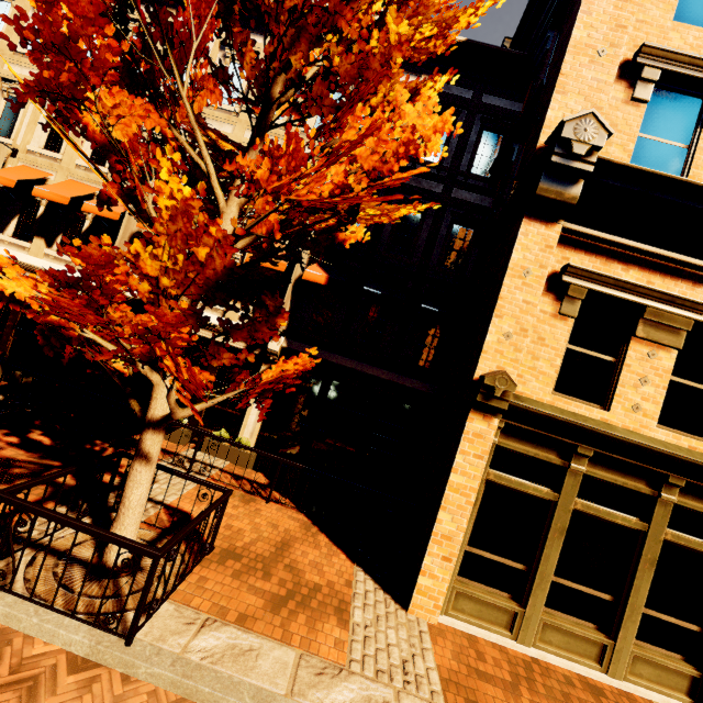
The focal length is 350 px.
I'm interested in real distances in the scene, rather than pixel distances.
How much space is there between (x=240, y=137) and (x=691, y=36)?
10537mm

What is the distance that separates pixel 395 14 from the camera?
11.9ft

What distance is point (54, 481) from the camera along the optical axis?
6312 millimetres

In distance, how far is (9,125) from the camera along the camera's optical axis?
1145cm

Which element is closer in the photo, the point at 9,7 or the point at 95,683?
the point at 95,683

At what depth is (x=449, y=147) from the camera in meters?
10.6

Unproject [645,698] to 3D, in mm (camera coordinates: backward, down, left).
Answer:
(-5609, 5530, -4689)

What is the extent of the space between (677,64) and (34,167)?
54.2 ft

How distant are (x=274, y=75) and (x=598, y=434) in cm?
710

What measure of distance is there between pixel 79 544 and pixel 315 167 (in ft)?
19.4

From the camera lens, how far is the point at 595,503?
19.6ft

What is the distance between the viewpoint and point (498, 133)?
34.6 ft

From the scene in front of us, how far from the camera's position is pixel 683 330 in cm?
601

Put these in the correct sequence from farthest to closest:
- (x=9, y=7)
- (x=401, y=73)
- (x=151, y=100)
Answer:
(x=9, y=7)
(x=401, y=73)
(x=151, y=100)

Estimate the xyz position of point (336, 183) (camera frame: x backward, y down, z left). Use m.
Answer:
(-4.09, -1.95, 0.17)

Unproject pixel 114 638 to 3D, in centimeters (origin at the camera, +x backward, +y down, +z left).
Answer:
(-380, 311, 256)

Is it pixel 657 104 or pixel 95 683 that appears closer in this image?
pixel 95 683

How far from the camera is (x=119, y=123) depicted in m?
3.49

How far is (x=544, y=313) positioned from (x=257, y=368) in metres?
7.69

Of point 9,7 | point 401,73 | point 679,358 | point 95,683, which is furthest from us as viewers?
point 9,7

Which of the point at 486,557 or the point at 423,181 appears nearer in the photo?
the point at 486,557

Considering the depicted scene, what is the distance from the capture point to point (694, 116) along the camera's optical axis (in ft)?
20.6

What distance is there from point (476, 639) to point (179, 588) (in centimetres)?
471
